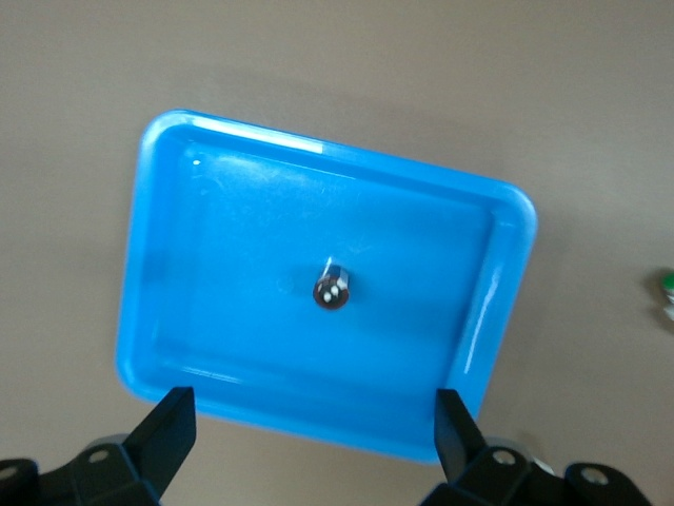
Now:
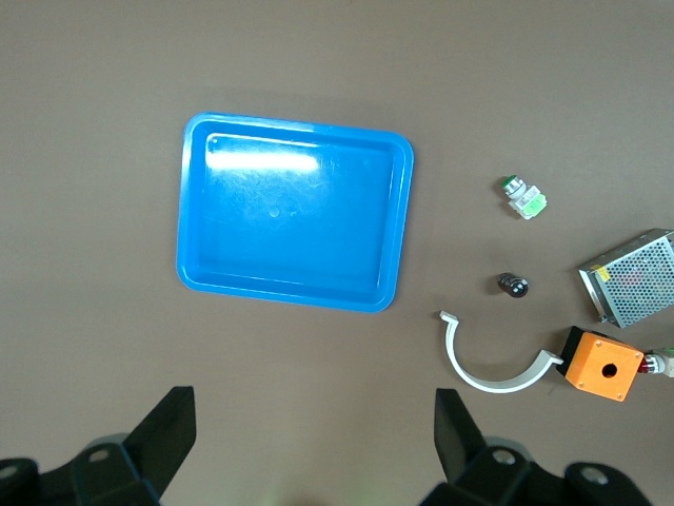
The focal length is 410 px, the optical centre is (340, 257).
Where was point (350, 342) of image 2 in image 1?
[383, 487]
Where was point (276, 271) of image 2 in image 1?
[279, 374]
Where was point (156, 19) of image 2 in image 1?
out of view
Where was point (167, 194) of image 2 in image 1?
[110, 234]
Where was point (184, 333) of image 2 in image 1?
hidden
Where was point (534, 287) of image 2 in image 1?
out of view
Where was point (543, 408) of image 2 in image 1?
out of view
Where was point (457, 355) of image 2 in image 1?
out of view
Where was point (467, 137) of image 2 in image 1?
[619, 197]
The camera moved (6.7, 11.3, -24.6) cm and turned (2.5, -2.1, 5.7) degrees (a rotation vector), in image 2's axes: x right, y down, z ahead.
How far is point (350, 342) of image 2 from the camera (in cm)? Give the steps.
In image 1: (383, 487)
Lens distortion: small
Corrected for the turn = (383, 487) rotated by (-2.5, 2.1, -5.7) degrees = (424, 506)
Shift in y = 506 − 342 = 164 px
Pixels from centre = 506 − 257 = 249 px
Depth = (focal length × move down − pixels from centre × move ahead) ÷ shift = (410 × 11.3 − 249 × (-24.6)) ÷ 164 = (4633 − (-6125.4)) ÷ 164 = 10758.4 ÷ 164 = 65.6 cm
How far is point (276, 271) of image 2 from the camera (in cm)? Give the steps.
In image 1: (279, 374)
Lens distortion: small
Corrected for the turn = (279, 374) rotated by (-2.5, 2.1, -5.7) degrees = (306, 398)
Shift in y = 398 − 271 = 127 px
Pixels from centre = 398 − 257 = 141 px
Depth = (focal length × move down − pixels from centre × move ahead) ÷ shift = (410 × 11.3 − 141 × (-24.6)) ÷ 127 = (4633 − (-3468.6)) ÷ 127 = 8101.6 ÷ 127 = 63.8 cm
